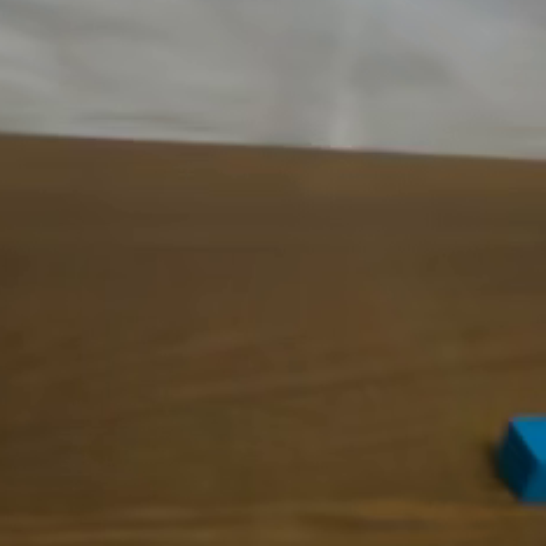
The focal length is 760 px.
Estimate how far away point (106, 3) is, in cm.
58.7
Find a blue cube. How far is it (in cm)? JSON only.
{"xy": [544, 458], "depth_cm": 33.5}
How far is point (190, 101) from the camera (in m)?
0.639
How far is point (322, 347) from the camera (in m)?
0.427
